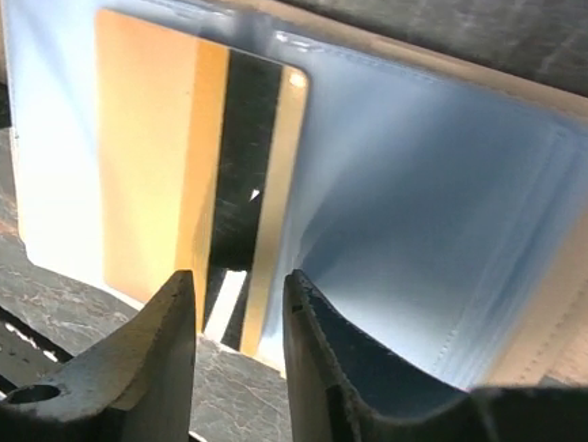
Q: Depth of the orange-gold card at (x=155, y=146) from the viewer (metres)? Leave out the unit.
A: 0.143
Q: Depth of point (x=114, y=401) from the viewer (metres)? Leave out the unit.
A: 0.069
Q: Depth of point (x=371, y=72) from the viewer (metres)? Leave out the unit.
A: 0.117
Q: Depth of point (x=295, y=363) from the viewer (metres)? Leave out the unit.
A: 0.116
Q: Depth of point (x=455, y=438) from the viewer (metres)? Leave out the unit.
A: 0.038
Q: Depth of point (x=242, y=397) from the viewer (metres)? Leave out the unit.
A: 0.194
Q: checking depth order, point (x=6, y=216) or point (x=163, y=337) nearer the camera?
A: point (x=163, y=337)
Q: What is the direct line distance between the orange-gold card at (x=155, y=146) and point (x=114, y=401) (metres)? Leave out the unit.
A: 0.086
